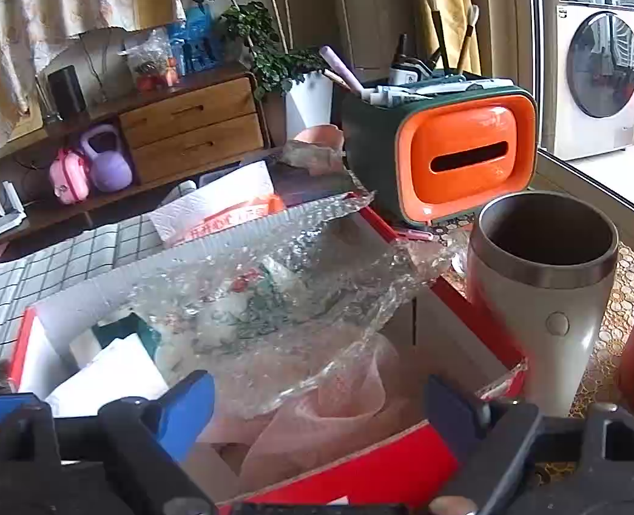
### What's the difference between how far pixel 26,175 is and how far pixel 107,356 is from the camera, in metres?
1.45

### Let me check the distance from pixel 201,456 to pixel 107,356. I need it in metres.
0.09

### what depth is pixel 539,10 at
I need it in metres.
1.25

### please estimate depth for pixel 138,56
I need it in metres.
1.46

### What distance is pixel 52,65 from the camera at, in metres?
1.54

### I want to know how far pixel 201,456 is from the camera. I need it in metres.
0.26

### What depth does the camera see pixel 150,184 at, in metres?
1.63

